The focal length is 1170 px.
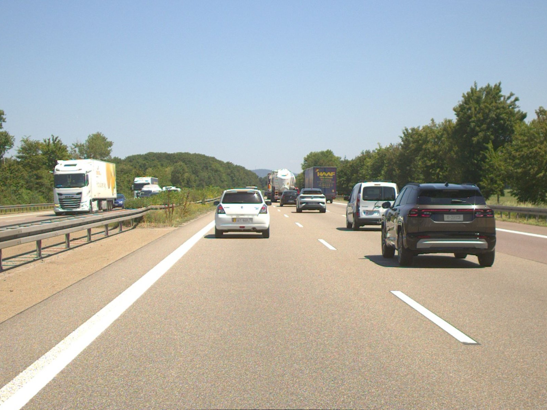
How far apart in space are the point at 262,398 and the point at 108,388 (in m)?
1.22

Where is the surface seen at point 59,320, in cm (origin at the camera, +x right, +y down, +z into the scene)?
(-244, 132, 1339)

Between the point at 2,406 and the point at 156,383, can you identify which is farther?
the point at 156,383

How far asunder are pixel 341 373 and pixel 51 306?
623 centimetres

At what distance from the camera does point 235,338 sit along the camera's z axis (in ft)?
39.2

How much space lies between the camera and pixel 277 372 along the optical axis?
9.85m

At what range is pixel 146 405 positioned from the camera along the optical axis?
8.23 m

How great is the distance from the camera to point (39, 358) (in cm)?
1050

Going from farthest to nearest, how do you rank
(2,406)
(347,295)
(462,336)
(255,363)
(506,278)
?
(506,278) → (347,295) → (462,336) → (255,363) → (2,406)

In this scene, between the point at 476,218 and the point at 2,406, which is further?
the point at 476,218

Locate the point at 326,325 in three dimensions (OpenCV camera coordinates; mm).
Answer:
(602, 1359, 13340)

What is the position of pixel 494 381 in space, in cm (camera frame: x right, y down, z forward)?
(179, 141, 947)

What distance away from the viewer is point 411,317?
14.0 metres

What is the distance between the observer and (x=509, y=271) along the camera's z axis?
22.0 meters

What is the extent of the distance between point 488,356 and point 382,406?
2.89 m

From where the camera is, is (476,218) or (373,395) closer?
(373,395)

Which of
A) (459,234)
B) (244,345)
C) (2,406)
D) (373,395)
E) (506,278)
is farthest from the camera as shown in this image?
(459,234)

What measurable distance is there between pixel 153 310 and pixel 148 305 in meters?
0.51

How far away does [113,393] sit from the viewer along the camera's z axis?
8.71 m

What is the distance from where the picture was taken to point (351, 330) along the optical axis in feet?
41.7

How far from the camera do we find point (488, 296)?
16.9m

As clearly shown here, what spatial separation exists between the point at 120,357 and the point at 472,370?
312 cm

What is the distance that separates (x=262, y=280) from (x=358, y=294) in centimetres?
286
